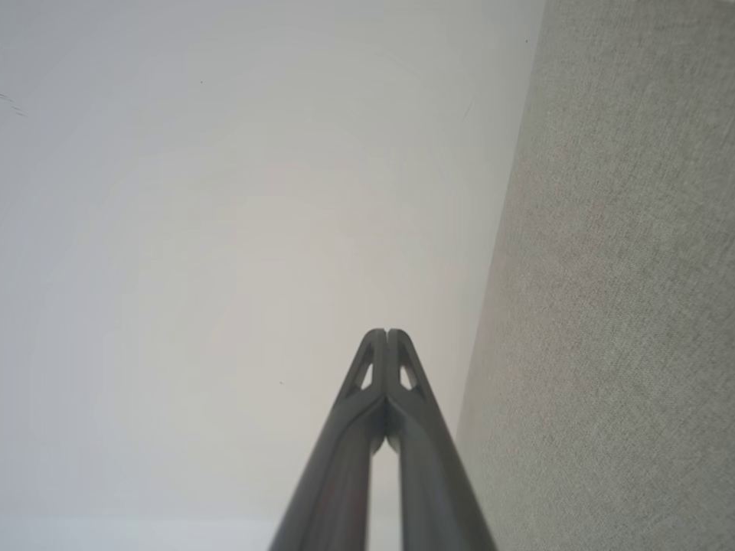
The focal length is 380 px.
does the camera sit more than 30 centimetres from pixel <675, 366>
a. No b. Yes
a.
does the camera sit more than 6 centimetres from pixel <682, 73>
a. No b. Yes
b.
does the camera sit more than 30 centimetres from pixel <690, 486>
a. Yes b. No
b.
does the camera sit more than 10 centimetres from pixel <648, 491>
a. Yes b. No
a.
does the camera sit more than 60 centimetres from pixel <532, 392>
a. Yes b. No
b.
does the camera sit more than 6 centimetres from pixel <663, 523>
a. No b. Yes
b.
